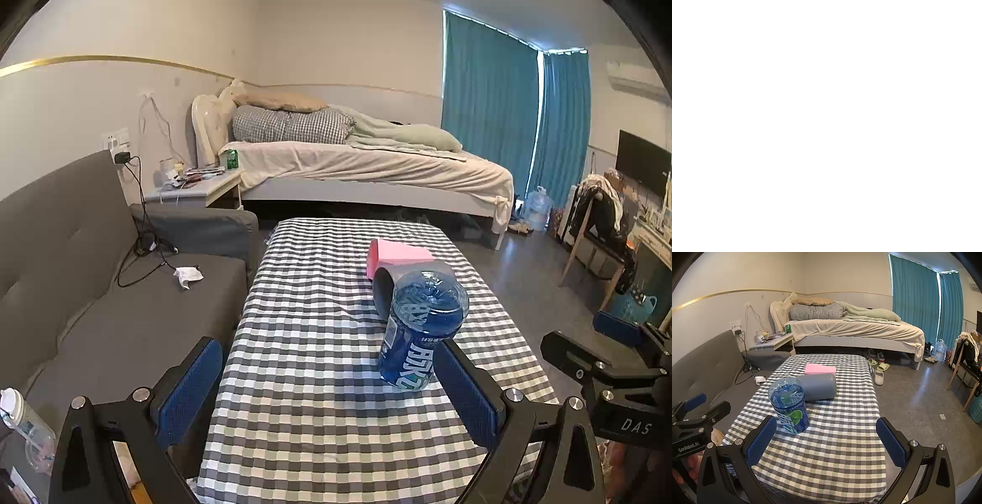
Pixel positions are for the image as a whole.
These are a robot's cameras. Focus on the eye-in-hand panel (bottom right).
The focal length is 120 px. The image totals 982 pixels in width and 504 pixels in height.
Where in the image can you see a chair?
(966, 370)

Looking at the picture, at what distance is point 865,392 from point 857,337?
1.202m

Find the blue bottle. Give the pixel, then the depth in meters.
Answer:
[790, 405], 0.199 meters

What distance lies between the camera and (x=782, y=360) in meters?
0.867

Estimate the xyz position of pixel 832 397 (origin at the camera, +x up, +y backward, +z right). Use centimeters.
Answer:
(-4.0, -31.6, 1.6)

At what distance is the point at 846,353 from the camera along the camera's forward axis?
5.926 ft

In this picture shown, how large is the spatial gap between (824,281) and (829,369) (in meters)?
2.900

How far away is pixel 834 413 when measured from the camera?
0.286 m

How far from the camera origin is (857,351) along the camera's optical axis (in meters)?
1.795

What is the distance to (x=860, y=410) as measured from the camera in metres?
0.290

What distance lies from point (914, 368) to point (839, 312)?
135.8 cm

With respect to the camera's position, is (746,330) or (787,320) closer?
(746,330)

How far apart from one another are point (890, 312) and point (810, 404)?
2045 mm

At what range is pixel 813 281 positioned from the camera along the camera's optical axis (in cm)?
210.8

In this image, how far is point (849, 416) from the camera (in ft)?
0.901

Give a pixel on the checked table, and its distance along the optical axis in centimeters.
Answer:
(836, 446), 21.4 centimeters

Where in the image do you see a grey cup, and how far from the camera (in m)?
(820, 385), 0.295 m

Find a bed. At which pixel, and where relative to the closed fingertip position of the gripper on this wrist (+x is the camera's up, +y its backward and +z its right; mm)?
(856,333), offset (631, -1216, 356)

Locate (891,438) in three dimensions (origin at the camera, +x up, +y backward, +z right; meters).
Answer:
(-0.042, -0.073, 0.048)

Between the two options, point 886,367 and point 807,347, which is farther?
point 807,347

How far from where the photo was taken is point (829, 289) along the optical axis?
2.188 meters

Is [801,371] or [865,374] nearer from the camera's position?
[865,374]
